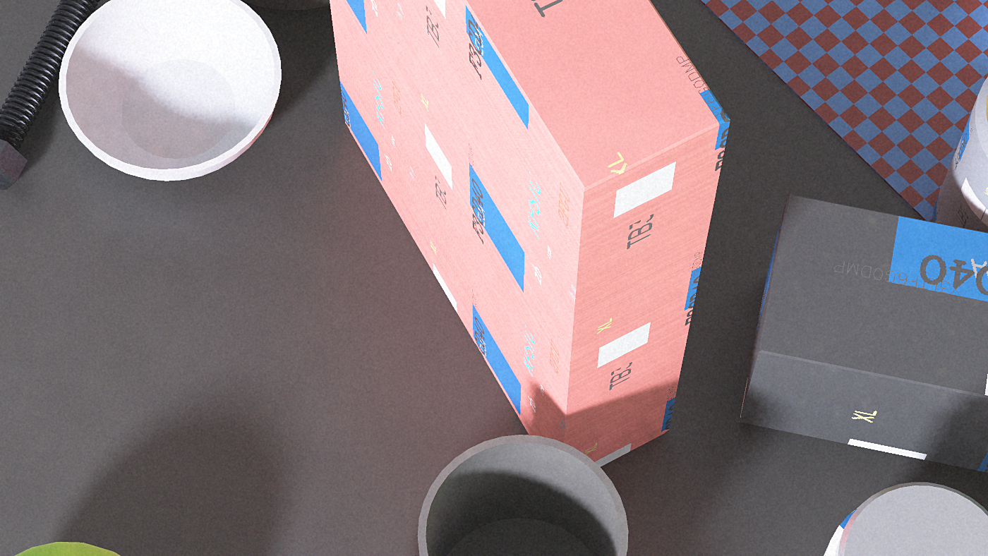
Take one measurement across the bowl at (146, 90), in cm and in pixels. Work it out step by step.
Real size ≈ 9.6 cm
Edges: (59, 90), (279, 90)
Size in pixels = 279 − 59 = 220 px
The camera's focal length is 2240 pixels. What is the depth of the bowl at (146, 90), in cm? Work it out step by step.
Distance = focal length × real size / size in pixels = 2240 × 9.6 / 220 = 97.7 cm
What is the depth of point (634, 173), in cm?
69.0
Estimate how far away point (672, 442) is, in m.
0.939
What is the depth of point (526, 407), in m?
0.917
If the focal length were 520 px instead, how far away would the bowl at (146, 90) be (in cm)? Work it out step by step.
Distance = focal length × real size / size in pixels = 520 × 9.6 / 220 = 22.7 cm
